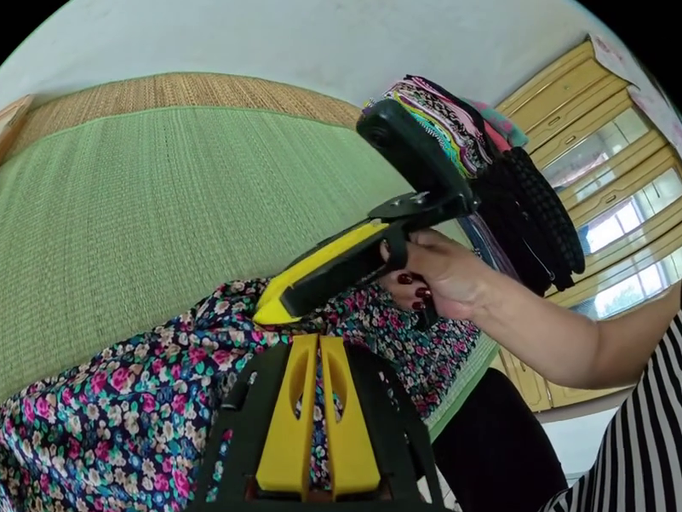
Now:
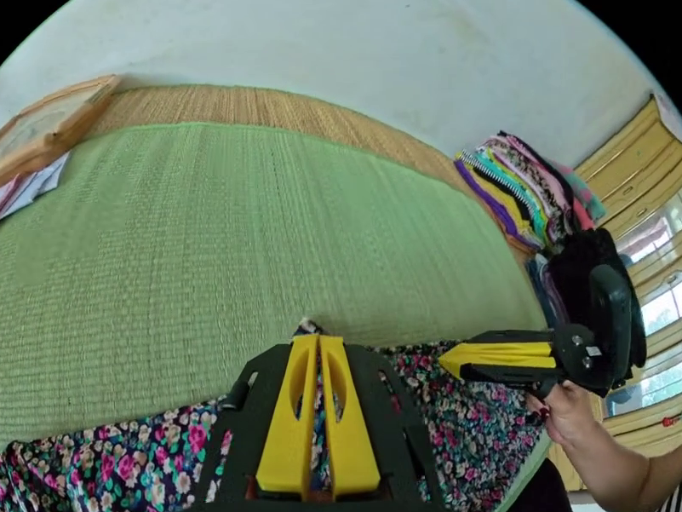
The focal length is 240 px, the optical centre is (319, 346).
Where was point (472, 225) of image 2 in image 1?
[378, 162]
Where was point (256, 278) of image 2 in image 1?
[148, 229]
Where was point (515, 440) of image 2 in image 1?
[443, 345]
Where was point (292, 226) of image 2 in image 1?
[180, 183]
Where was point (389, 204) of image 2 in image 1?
[280, 151]
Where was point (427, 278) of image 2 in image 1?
[320, 207]
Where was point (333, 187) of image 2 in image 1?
[221, 146]
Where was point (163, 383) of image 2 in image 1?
[78, 329]
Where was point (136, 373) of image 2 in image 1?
[58, 327]
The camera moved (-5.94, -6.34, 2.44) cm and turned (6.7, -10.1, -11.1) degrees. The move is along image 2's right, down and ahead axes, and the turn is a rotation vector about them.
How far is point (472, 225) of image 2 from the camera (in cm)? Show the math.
Match in image 1: (378, 162)
Lens distortion: too large to triangulate
Estimated depth: about 48.1 cm
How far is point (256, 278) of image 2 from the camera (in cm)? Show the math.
Match in image 1: (148, 229)
Lens distortion: too large to triangulate
Estimated depth: about 21.9 cm
